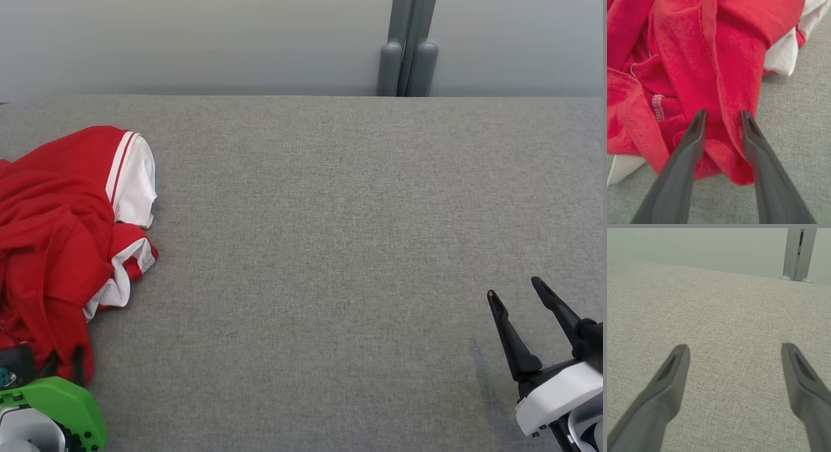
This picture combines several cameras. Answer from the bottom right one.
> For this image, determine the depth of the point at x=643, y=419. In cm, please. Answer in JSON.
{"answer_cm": 7.0}
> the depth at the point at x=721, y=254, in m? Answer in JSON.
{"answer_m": 0.713}
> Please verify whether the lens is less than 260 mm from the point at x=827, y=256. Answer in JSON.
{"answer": false}
